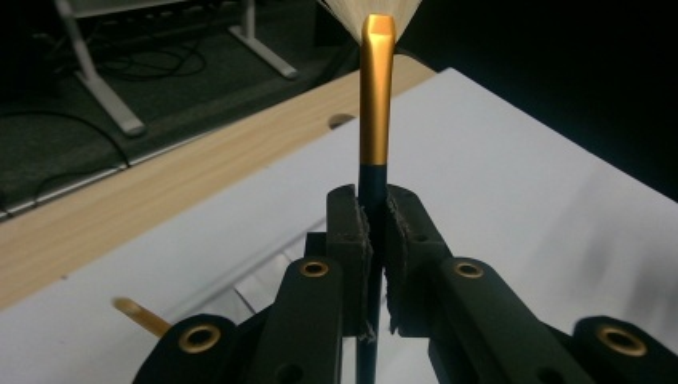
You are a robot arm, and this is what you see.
[request] Depth check: which is nearer the camera, the makeup brush or the spot at [315, 197]? Write 'None' for anything that's not in the picture.
[reply] makeup brush
[request] Camera-to-spot at [283, 87] range in cm? A rough figure will do. Just the number.
[reply] 158
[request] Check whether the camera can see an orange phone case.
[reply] no
[request] Tell me the distance between the spot at [205, 82] and the spot at [456, 140]. In cm, please. A rough figure will do. Just the number.
[reply] 133
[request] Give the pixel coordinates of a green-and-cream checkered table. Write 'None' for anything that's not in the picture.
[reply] None
